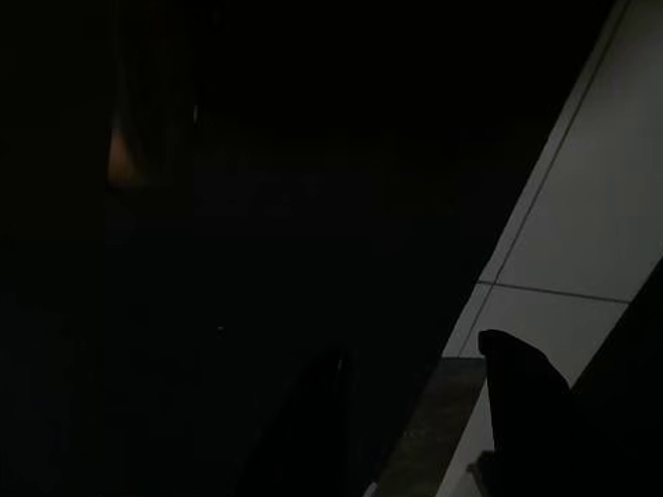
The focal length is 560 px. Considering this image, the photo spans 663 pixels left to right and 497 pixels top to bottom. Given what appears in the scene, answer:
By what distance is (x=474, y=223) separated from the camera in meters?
0.64

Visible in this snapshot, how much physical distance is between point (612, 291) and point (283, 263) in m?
0.45

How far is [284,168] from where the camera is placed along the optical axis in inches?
22.55

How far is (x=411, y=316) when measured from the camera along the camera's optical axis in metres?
0.70

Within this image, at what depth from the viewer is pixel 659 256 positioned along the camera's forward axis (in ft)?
2.32

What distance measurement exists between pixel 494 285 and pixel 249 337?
0.31 m

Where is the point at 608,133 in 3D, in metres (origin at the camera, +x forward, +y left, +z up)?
(0.606, -0.308, 0.128)

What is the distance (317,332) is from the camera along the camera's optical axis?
69.3 cm

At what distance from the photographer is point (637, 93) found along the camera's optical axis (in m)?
0.59

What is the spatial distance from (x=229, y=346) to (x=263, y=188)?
0.21 metres

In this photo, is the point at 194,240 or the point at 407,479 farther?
the point at 407,479

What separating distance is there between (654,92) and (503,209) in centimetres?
20.2

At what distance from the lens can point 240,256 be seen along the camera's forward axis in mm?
619

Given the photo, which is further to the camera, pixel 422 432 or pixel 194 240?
pixel 422 432

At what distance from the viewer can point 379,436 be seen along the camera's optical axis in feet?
2.69

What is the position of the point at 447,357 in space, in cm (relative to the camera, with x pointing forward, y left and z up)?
(75.3, -16.0, -14.9)

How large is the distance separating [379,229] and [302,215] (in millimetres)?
89

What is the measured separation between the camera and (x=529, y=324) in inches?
29.16

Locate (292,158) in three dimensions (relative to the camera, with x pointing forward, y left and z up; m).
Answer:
(0.569, 0.038, 0.090)

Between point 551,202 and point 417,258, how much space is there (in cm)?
17.0
